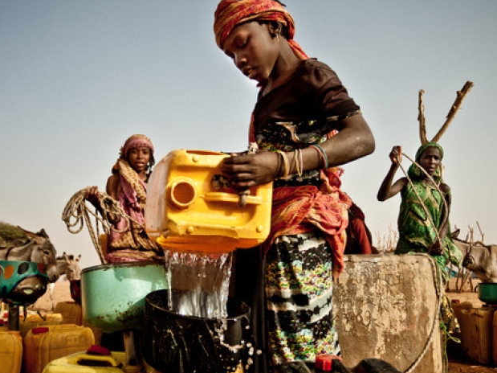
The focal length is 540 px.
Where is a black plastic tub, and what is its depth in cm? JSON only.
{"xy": [193, 341], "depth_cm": 148.0}
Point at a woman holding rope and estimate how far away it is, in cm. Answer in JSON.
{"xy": [422, 206], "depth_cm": 382.5}
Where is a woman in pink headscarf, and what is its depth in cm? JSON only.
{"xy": [297, 176], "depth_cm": 162.5}
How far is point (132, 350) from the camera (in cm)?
189.1
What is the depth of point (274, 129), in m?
1.624
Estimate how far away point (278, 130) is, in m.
1.616
